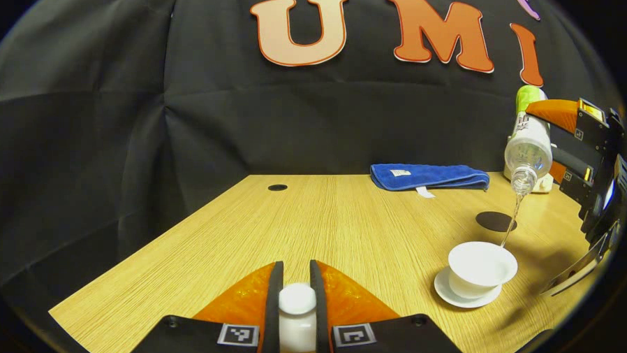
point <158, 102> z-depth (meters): 0.531
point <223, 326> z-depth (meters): 0.065
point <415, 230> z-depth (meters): 0.370
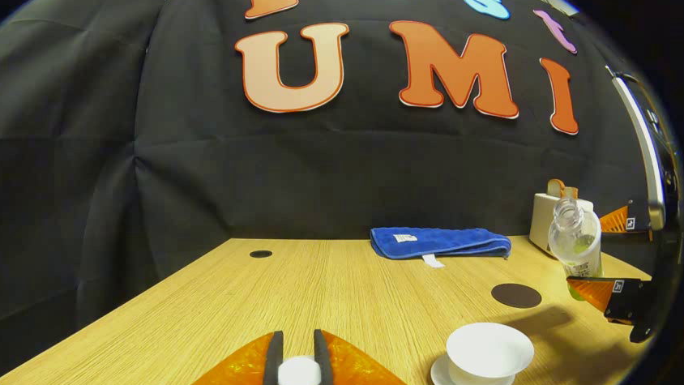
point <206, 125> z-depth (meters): 0.628
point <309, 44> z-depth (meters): 0.610
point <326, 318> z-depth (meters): 0.317
